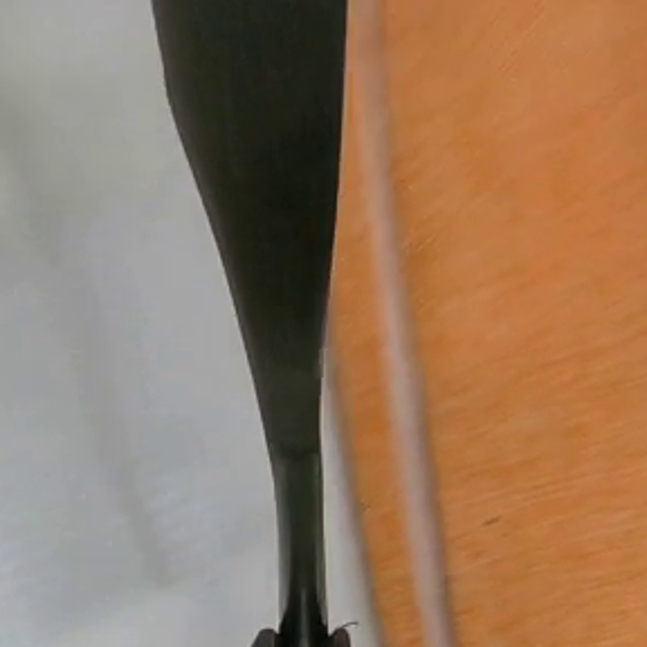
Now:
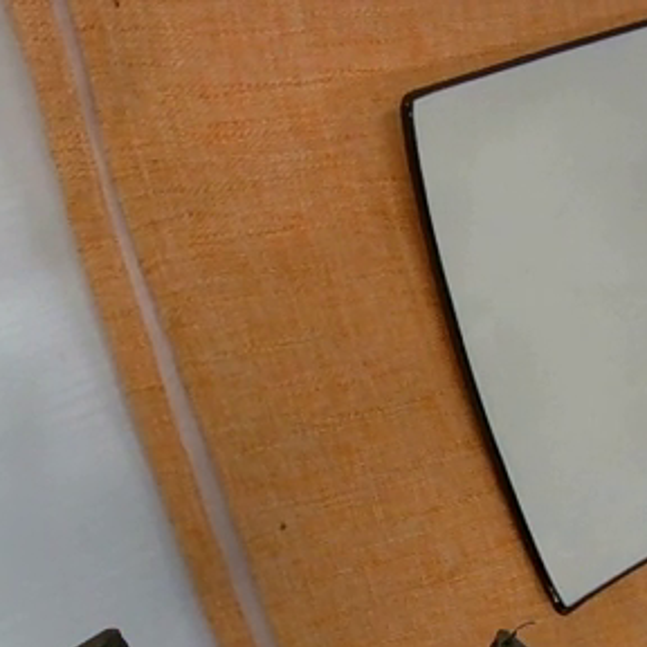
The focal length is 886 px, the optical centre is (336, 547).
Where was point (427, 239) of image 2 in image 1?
out of view
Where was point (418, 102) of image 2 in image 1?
out of view
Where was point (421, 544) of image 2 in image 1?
[627, 540]
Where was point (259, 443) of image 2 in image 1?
[486, 421]
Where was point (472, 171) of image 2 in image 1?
out of view
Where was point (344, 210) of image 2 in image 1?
[645, 109]
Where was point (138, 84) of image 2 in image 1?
out of view
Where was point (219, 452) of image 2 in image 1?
[439, 431]
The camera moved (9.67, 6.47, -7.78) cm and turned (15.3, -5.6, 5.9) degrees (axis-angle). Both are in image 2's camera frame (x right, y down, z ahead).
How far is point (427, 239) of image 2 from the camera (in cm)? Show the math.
Match in image 1: out of view, so can't triangulate
Depth ~ 34.2 cm
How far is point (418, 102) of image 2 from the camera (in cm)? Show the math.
Match in image 1: out of view, so can't triangulate
Depth ~ 32.8 cm
